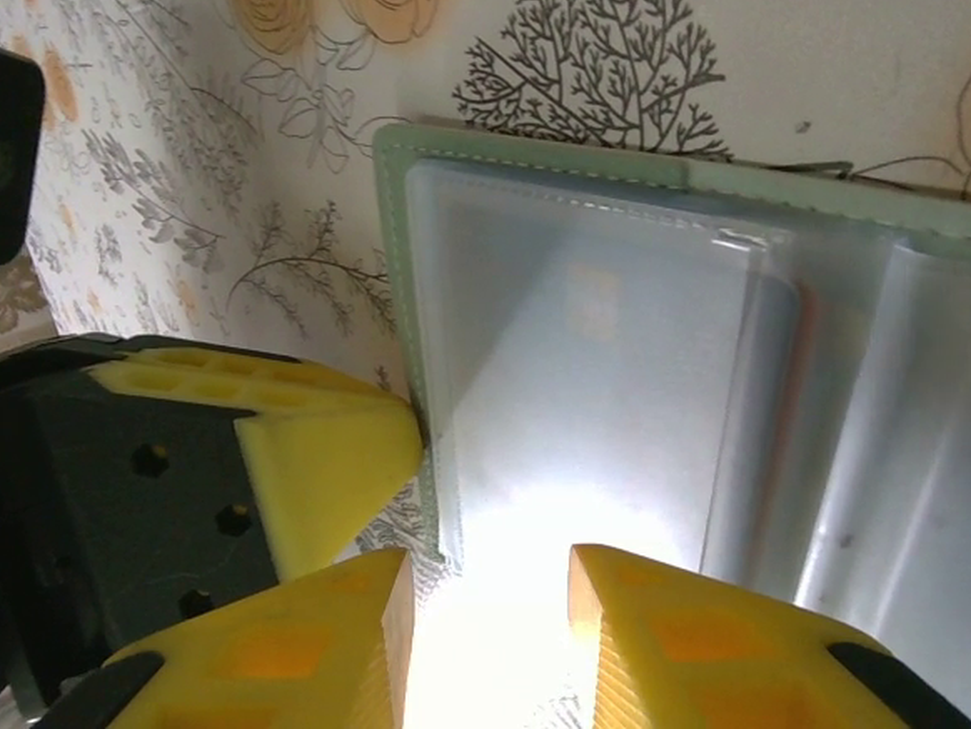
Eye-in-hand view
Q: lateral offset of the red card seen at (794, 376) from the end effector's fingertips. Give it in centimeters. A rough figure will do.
right: 3 centimeters
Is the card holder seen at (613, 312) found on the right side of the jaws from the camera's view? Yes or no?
yes
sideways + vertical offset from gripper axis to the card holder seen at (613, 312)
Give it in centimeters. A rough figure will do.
right: 2 centimeters, up: 4 centimeters
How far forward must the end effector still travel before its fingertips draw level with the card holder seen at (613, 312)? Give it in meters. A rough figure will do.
0.01 meters
